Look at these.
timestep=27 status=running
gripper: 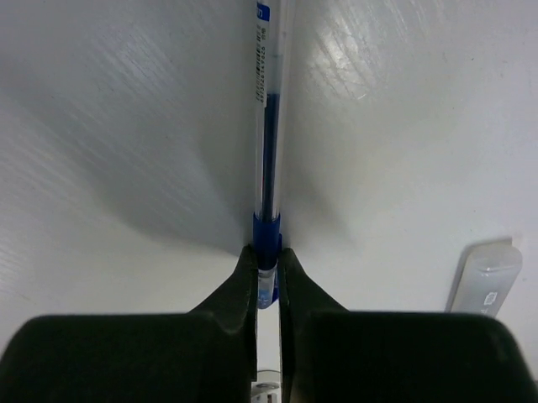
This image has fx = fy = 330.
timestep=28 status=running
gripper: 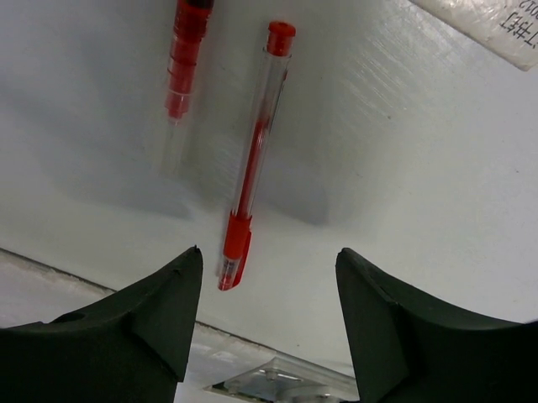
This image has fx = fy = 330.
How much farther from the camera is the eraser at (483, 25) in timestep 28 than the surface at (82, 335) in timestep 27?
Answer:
5.1cm.
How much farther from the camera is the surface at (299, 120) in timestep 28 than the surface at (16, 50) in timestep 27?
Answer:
4.1cm.
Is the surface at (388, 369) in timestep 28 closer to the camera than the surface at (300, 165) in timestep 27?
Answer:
Yes.
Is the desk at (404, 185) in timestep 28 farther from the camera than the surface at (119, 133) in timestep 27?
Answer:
Yes.
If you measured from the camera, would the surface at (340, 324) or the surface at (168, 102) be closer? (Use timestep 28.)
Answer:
The surface at (168, 102).
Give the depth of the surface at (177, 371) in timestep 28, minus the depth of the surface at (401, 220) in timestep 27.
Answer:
-2.8cm.
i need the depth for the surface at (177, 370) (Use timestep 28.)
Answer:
10.8cm.
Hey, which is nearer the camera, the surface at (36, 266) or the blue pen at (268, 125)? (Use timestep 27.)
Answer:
The blue pen at (268, 125).
